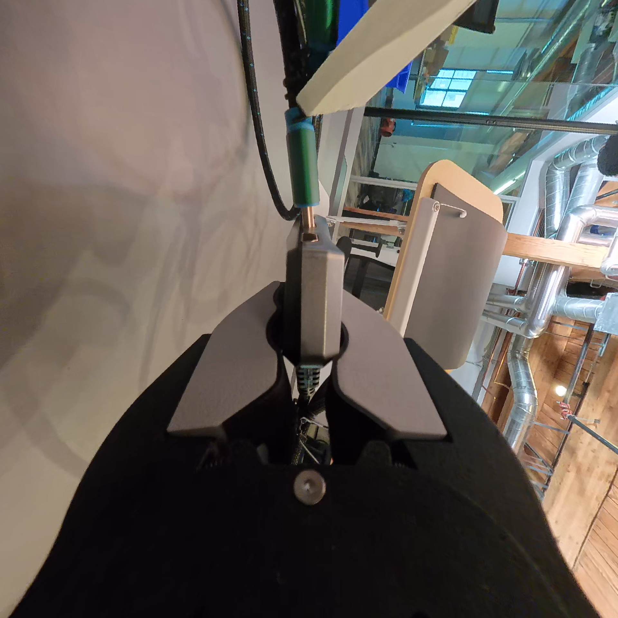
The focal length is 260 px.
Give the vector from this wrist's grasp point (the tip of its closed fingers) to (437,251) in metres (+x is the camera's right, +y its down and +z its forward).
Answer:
(0.198, -0.079, 0.256)

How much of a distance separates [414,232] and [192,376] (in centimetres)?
36.4

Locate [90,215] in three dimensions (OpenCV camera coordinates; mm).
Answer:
(-93, -40, 111)

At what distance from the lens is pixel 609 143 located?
144.0 centimetres

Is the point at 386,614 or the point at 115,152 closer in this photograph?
the point at 386,614

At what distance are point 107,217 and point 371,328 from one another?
126 mm

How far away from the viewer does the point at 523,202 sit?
136.54 inches

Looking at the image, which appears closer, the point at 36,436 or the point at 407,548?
the point at 407,548

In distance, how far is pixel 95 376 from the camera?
0.130 meters

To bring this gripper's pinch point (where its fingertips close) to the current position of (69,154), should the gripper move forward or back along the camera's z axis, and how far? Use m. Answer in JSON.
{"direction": "back", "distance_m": 0.044}

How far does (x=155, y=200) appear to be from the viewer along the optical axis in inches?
5.48

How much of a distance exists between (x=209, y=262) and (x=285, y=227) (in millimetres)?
153

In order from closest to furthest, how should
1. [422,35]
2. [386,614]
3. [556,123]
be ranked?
[386,614] < [422,35] < [556,123]

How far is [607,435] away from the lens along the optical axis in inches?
96.74

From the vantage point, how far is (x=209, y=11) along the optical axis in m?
0.143

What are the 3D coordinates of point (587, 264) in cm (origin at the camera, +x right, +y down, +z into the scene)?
(246.3, -39.1, 229.3)

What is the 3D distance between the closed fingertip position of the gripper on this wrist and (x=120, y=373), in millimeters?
114

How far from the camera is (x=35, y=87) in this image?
0.086 meters

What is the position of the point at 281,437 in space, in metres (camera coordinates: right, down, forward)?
(-0.010, 0.047, 0.094)

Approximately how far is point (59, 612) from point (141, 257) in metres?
0.136

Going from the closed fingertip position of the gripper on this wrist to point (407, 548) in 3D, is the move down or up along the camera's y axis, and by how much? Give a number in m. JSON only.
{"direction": "down", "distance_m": 0.049}

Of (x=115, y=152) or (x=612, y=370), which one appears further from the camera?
(x=612, y=370)

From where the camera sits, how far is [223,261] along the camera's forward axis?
0.701 feet

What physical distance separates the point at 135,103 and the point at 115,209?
48mm

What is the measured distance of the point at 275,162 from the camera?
25.9cm

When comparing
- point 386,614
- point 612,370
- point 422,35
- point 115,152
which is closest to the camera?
point 386,614
